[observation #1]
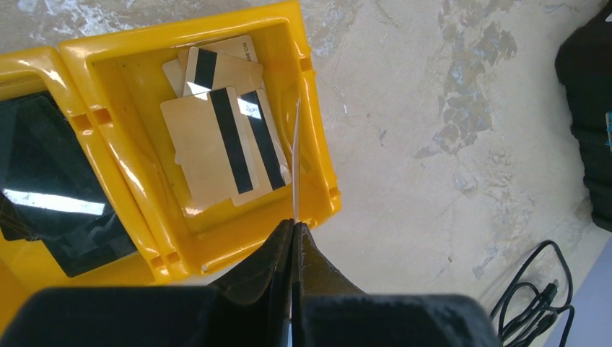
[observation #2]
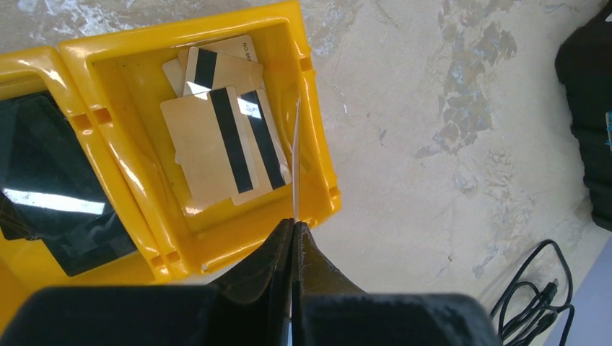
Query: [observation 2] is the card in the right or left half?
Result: Left
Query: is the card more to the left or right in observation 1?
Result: Left
